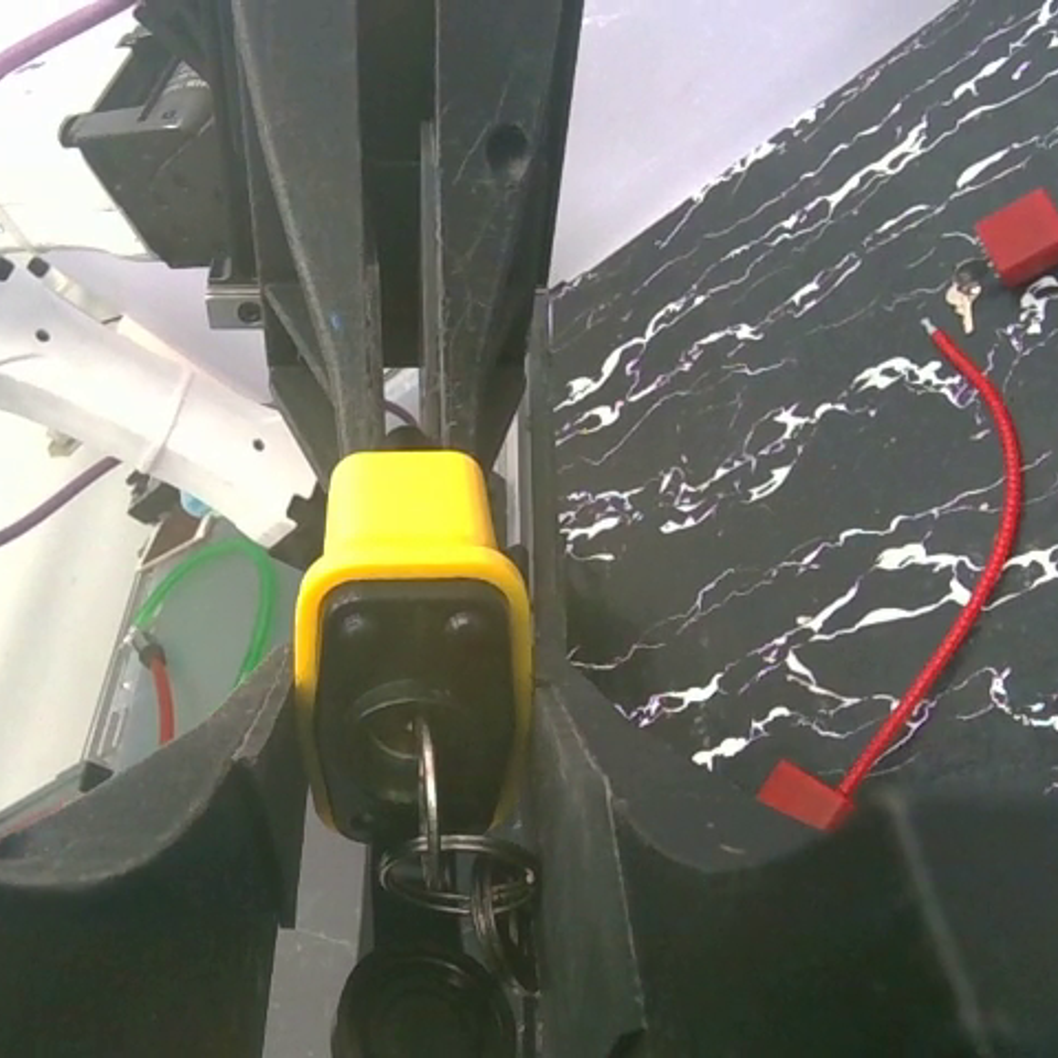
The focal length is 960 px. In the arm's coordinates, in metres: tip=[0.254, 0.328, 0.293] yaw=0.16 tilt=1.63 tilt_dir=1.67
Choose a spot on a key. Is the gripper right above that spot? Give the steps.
Key: pixel (424, 761)
Going straight down, the gripper lands at: (1031, 1055)
Gap right in the image ≈ 0.010 m, ignoring height (the point only appears left of the landing spot because of the viewpoint)
Gap up in the image ≈ -0.027 m, ignoring height (the point only appears above the landing spot because of the viewpoint)
Image right, in the arm's axes = (cos(yaw), sin(yaw)) = (cos(0.16), sin(0.16)) = (0.987, 0.159)
Image up, in the arm's axes = (-sin(yaw), cos(yaw)) = (-0.159, 0.987)
Move = gap right × image right + gap up × image up = 0.010 × (0.987, 0.159) + (-0.027) × (-0.159, 0.987) = (0.014, -0.025) m
New position = tip + move = (0.254, 0.328) + (0.014, -0.025) = (0.268, 0.303) m
Length of the move = √(0.014² + (-0.025)²) = 0.029 m
Lined up (within 0.02 m)? 0.029 ≥ 0.02, so no
